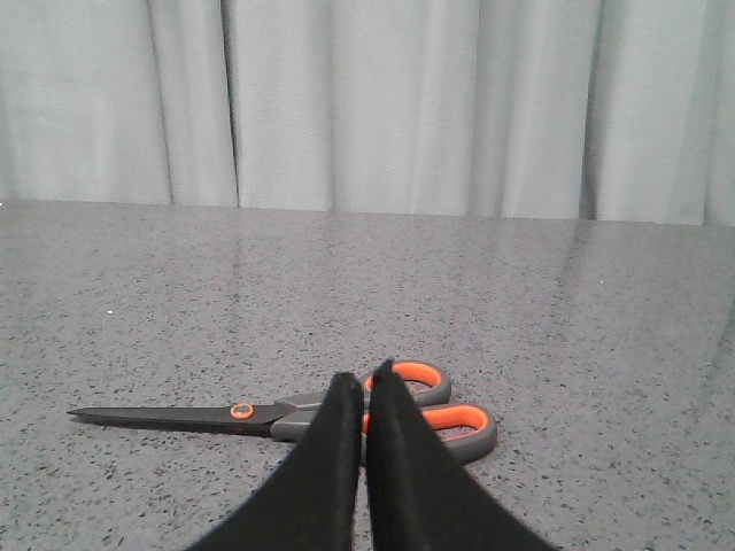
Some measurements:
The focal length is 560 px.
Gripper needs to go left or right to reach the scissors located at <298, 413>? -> Left
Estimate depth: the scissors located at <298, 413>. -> 26.7 centimeters
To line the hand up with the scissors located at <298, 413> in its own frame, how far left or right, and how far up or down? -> Left 3.1 centimeters, then down 9.3 centimeters
